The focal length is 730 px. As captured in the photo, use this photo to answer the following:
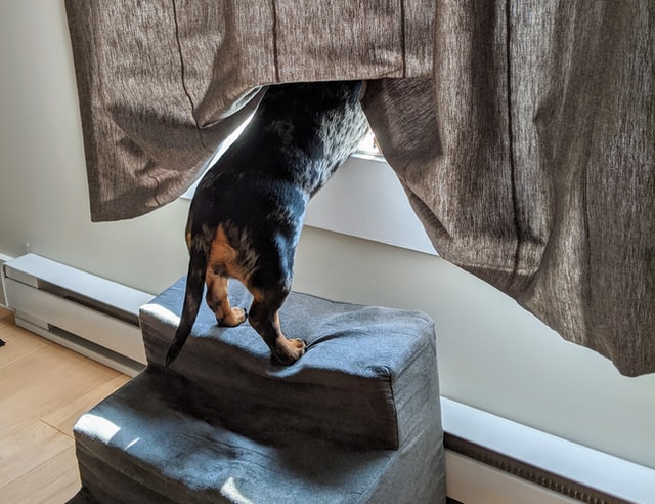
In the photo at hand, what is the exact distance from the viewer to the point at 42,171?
173 centimetres

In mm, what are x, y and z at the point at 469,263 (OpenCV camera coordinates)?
(158, 13, 820)

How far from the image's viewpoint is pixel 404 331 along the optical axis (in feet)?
3.51

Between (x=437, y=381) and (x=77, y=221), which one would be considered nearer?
(x=437, y=381)

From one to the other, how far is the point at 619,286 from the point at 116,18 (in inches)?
29.4

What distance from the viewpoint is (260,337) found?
111cm

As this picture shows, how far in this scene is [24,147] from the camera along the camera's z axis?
1.74 metres

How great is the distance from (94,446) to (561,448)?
2.29ft

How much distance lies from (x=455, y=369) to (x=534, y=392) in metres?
0.14

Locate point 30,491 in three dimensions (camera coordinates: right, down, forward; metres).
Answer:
(-0.56, 0.45, 1.38)

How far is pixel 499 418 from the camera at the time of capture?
3.85 ft

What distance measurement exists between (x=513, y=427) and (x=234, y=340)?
1.49 feet

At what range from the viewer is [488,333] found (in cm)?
115

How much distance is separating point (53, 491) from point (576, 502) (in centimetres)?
93

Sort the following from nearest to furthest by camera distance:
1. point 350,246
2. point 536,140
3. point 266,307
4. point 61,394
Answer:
point 536,140, point 266,307, point 350,246, point 61,394

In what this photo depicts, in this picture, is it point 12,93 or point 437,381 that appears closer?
point 437,381

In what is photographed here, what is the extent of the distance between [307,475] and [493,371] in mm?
362

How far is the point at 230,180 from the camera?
98 centimetres

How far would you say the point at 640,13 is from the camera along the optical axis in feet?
2.06

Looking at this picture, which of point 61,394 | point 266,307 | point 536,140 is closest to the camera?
point 536,140

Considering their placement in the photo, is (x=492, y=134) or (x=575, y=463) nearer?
(x=492, y=134)

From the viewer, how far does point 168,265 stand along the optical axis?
5.23 feet

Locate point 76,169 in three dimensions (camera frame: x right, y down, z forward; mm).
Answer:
(-566, -186, 1654)
